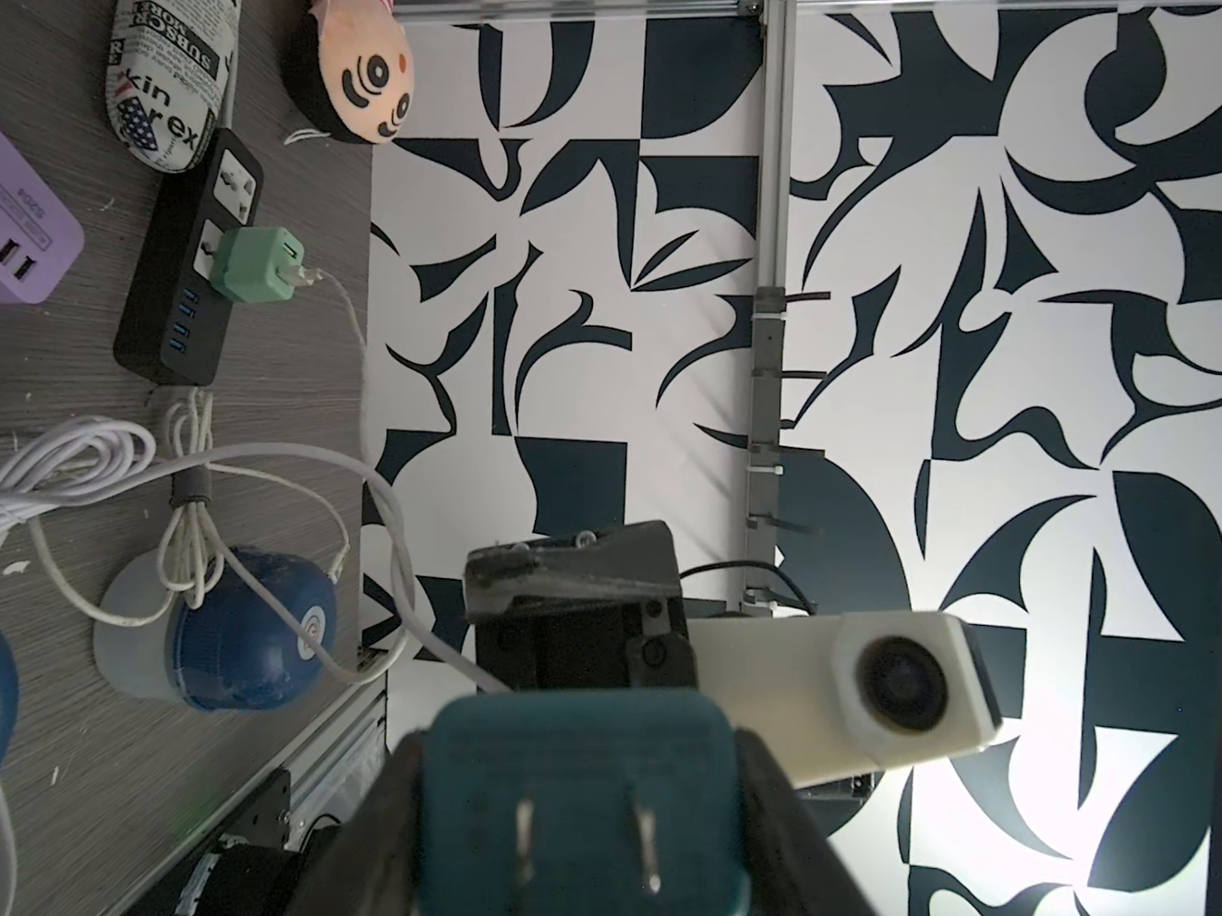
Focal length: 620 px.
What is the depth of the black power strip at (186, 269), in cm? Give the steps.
Physical size ~ 16.1 cm
Opposite edges: (159, 382), (222, 127)
Size in the image = sqrt((222 - 159)**2 + (382 - 127)**2) = 263 px
Depth = focal length * physical size / size in the image = 620 * 16.1 / 263 = 38.0 cm
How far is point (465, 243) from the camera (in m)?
0.753
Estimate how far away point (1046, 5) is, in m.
0.677
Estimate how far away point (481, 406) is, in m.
0.752
